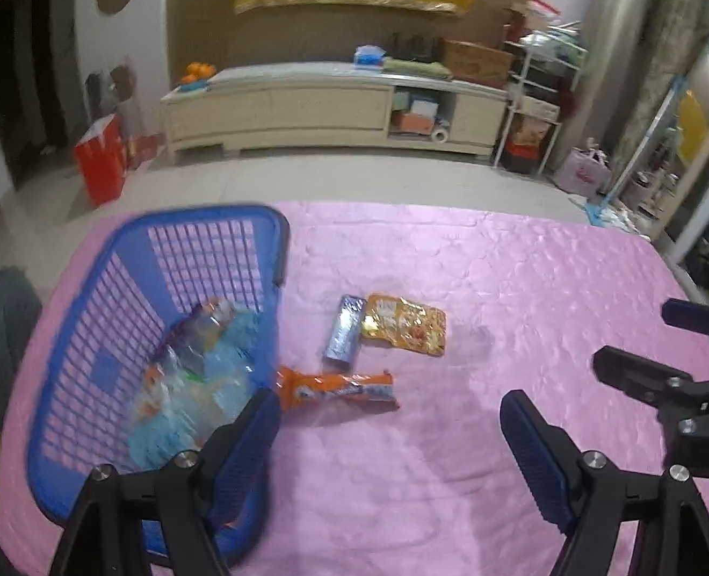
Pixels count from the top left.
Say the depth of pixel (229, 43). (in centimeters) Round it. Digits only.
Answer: 129
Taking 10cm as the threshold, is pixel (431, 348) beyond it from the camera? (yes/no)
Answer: Yes.
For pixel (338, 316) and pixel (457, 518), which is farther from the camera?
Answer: pixel (338, 316)
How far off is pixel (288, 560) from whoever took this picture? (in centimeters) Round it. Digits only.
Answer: 18
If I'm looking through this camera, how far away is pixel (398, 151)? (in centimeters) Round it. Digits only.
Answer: 155
